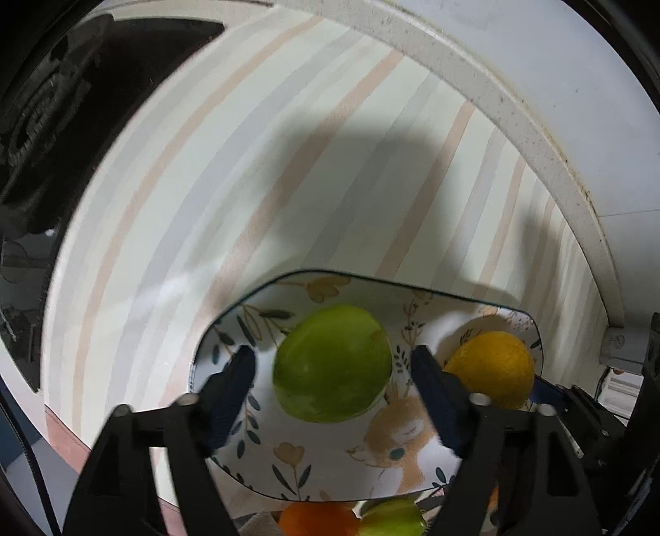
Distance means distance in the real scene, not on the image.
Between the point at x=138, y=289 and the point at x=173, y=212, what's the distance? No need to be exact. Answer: Approx. 0.05 m.
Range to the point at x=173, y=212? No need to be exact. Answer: Approx. 0.13 m.
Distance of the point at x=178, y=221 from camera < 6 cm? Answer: No.
